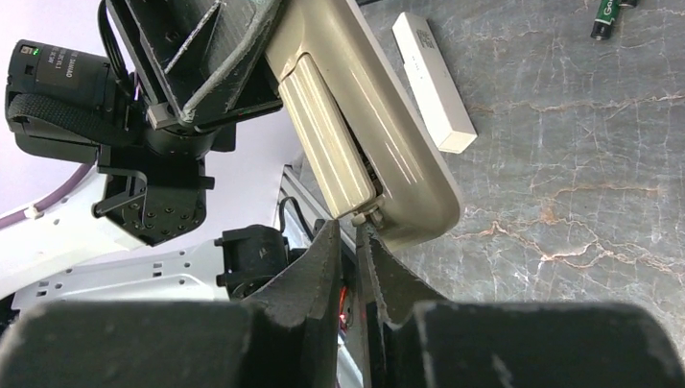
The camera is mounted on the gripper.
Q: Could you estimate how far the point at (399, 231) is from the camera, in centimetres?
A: About 14.4 cm.
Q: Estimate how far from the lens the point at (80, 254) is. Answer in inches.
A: About 13.4 in.
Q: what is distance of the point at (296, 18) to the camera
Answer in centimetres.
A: About 14.2 cm.
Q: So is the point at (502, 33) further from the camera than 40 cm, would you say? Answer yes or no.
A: No.
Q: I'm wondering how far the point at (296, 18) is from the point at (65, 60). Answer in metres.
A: About 0.177 m.
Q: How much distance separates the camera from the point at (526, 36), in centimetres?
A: About 29.2 cm.
